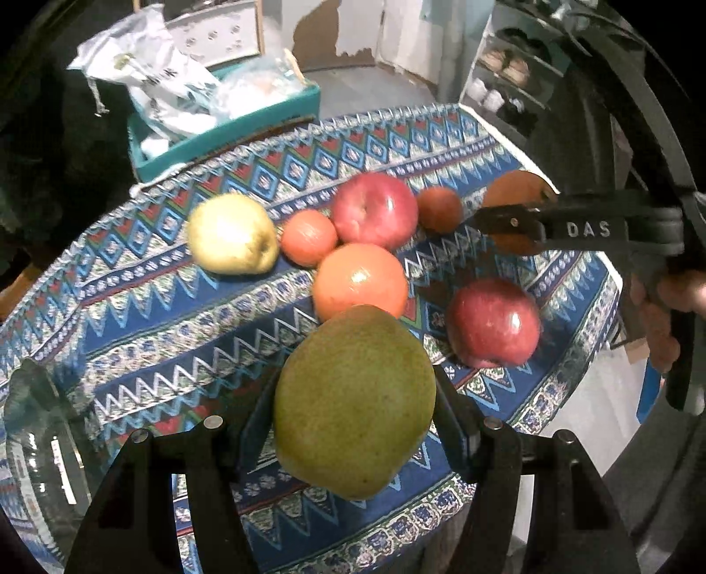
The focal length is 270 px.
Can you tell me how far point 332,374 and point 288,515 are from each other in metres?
0.141

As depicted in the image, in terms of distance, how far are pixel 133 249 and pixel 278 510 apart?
260 mm

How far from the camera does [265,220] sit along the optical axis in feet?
0.610

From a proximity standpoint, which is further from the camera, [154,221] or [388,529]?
[154,221]

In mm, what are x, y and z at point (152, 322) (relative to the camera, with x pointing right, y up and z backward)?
(-164, -20, -178)

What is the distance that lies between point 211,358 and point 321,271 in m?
0.107

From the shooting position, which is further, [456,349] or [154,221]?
[154,221]

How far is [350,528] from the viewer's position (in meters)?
0.132

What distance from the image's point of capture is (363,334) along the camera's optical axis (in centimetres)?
9.2

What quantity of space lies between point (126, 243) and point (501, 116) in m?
1.181

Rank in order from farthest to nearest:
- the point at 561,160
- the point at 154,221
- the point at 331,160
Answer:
the point at 561,160, the point at 331,160, the point at 154,221

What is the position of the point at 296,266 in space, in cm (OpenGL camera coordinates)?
(-4.7, 2.8, -23.0)

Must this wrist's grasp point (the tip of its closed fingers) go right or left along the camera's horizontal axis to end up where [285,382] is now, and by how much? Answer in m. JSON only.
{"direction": "left", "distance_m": 0.022}

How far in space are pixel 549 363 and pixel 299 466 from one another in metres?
0.227

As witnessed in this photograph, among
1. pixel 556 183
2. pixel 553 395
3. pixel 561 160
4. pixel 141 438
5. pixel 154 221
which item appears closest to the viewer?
pixel 141 438

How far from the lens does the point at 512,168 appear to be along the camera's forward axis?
1.004 ft

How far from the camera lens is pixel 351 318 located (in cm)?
10.2

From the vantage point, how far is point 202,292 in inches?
8.01

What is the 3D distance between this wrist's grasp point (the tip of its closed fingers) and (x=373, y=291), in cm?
5.7

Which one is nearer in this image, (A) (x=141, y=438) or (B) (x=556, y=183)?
(A) (x=141, y=438)

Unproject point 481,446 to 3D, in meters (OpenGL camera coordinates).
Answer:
(0.039, -0.044, -0.065)

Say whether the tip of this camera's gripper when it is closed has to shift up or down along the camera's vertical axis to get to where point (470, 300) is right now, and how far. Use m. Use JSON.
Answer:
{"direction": "up", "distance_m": 0.033}

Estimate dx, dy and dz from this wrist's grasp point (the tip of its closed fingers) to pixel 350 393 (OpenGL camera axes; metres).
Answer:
(0.000, 0.006, 0.054)

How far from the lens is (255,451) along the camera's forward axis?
7.3 centimetres

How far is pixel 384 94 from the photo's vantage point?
1.084 m

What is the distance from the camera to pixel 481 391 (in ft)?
0.608

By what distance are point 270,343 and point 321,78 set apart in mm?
1551
